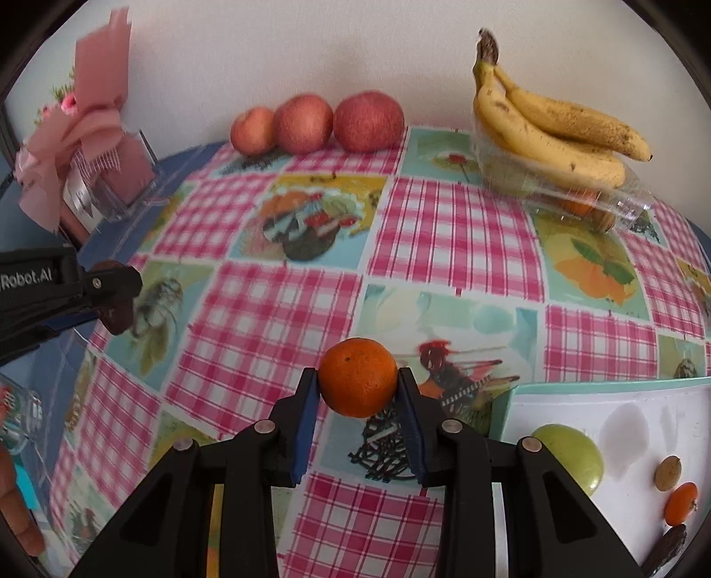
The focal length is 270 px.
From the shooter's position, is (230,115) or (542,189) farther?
(230,115)

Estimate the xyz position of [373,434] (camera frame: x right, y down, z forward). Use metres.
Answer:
(0.011, 0.070, 0.136)

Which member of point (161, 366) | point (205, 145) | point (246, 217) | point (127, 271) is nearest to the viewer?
point (127, 271)

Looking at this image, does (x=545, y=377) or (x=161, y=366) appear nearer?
(x=545, y=377)

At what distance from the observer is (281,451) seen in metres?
0.07

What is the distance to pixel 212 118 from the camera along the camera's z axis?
1.111 feet

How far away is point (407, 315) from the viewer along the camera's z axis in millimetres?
163

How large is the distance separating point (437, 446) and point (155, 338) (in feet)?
0.74

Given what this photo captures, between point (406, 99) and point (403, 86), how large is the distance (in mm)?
18

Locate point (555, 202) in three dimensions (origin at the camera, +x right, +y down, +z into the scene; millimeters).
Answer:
(186, -96, 189)

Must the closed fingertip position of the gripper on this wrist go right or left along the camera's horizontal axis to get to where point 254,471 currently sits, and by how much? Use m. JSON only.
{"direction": "left", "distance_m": 0.026}

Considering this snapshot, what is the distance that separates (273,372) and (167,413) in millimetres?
94

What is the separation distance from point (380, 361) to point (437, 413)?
0.112 ft

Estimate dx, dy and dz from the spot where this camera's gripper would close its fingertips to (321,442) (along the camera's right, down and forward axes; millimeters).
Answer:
(-19, 39, 7)

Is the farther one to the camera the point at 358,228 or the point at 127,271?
the point at 358,228

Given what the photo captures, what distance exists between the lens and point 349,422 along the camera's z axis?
0.461ft

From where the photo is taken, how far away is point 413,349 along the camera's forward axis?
0.15 meters

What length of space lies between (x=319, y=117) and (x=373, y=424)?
0.30 metres

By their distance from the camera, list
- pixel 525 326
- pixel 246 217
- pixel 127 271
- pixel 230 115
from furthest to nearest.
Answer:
pixel 230 115, pixel 246 217, pixel 525 326, pixel 127 271

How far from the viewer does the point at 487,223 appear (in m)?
0.19

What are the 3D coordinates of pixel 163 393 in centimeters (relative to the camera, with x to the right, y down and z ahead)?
(-14.4, 6.6, 16.1)

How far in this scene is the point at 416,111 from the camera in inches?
11.04

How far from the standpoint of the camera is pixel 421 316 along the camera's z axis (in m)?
0.16

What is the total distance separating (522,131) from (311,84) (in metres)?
0.28

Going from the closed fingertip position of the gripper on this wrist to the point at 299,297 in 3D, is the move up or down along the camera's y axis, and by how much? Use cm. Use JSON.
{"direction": "up", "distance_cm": 4.2}

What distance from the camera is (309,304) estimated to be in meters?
0.18

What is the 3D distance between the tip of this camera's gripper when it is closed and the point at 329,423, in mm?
35
